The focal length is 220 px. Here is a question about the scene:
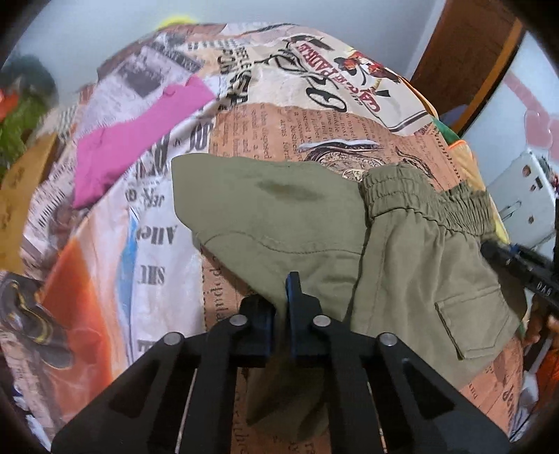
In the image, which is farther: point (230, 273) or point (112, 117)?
point (112, 117)

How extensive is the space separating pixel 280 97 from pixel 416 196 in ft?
0.675

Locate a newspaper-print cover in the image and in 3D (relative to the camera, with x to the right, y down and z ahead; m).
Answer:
[147,224], at (-0.116, -0.002, 0.162)

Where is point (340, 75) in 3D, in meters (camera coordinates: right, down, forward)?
(0.126, -0.311, 0.354)

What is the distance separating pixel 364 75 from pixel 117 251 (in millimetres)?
517

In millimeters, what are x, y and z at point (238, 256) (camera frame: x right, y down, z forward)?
(-24, 18, 123)

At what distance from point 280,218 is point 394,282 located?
8.5 centimetres

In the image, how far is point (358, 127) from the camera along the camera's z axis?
25.9cm

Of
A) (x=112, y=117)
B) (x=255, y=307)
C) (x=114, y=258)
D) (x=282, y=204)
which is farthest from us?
(x=112, y=117)

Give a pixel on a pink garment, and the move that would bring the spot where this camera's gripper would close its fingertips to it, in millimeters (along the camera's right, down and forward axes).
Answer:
(140, 136), offset (-193, -158, 103)

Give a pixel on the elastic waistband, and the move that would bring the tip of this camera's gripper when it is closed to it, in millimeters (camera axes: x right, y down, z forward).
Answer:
[419, 196], offset (116, -59, 20)

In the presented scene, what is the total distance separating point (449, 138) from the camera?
1.012 feet

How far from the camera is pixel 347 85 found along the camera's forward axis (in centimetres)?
33.8

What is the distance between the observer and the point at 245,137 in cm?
22.1

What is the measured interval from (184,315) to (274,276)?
73 mm

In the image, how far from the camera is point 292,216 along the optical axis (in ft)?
0.464

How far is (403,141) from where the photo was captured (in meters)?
0.302

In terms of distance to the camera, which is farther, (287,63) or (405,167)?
(287,63)

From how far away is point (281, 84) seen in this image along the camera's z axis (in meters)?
0.251

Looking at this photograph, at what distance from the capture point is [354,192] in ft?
0.534
